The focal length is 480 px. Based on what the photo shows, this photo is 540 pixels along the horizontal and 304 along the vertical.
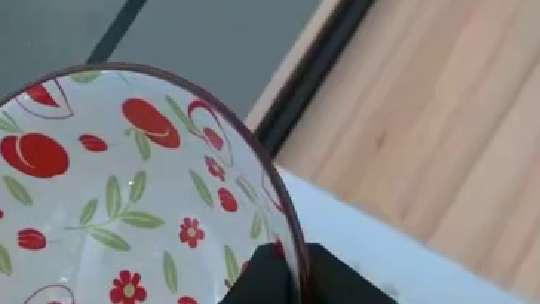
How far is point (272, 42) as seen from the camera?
55.16 inches

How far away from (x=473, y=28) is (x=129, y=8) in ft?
4.67

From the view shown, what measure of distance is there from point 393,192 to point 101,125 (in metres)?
0.26

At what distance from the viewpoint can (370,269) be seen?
0.19 meters

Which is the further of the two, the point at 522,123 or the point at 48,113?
the point at 522,123

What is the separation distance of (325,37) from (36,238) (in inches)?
11.53

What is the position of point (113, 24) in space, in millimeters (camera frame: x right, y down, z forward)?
(-518, -419, 1595)

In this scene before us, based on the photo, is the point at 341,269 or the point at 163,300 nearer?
the point at 341,269

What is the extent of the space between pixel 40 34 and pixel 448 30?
1621 millimetres

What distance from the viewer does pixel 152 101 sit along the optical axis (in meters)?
0.13

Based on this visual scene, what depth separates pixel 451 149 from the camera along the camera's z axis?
349mm

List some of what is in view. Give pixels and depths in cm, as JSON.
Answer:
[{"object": "mini bowl", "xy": [86, 242], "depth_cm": 15.0}]

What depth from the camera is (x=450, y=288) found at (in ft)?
0.59

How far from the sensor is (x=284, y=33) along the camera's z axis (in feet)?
4.59

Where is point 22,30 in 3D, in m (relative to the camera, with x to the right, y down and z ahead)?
(-0.877, -0.430, 1.696)

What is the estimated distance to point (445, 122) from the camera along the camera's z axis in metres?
0.36

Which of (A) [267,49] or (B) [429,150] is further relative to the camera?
(A) [267,49]

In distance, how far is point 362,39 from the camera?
0.40m
